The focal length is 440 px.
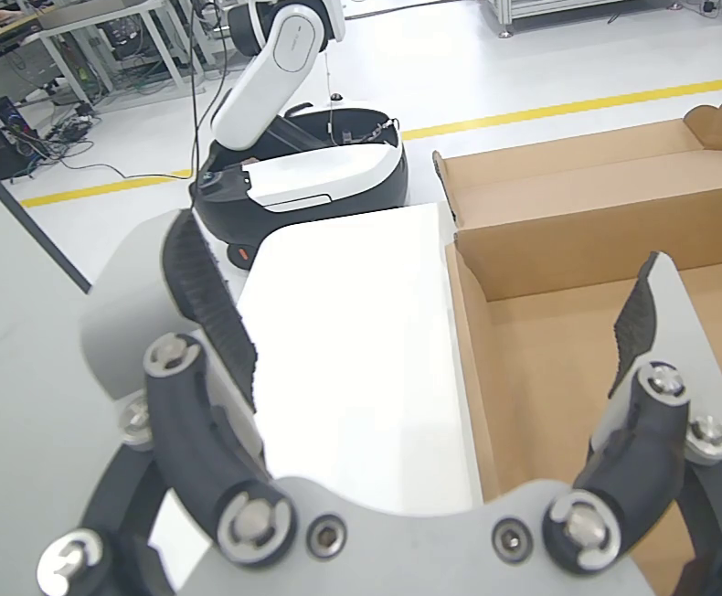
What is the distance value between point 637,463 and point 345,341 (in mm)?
309

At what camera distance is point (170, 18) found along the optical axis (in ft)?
9.739

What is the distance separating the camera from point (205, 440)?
7.7cm

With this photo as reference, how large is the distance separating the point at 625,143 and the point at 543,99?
1.702 meters

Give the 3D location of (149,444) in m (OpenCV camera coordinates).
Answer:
(-0.038, 0.026, 0.087)

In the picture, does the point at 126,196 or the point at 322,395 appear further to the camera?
the point at 126,196

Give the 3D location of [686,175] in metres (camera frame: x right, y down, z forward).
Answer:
(0.280, -0.103, 0.331)

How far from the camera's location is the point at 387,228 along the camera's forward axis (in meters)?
0.451

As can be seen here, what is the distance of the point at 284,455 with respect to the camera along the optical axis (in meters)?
0.321

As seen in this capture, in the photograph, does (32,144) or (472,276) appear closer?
(472,276)

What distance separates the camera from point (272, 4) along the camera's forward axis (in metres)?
1.092

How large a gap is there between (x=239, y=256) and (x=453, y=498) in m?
1.360

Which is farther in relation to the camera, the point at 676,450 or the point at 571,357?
the point at 571,357

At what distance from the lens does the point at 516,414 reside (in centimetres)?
28.0

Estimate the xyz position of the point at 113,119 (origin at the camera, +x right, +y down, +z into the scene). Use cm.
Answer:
(-171.6, -122.9, 305.2)

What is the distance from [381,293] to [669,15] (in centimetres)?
310.9

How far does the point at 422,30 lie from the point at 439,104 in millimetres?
1203

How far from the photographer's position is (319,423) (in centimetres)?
33.0

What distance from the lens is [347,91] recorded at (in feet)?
8.029

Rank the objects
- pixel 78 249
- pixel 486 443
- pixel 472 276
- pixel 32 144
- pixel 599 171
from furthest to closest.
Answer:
pixel 32 144 > pixel 78 249 > pixel 599 171 > pixel 472 276 > pixel 486 443

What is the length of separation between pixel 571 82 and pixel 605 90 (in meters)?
0.177

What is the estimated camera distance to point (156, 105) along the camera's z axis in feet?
9.884

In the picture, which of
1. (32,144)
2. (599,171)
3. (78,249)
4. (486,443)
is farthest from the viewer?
(32,144)
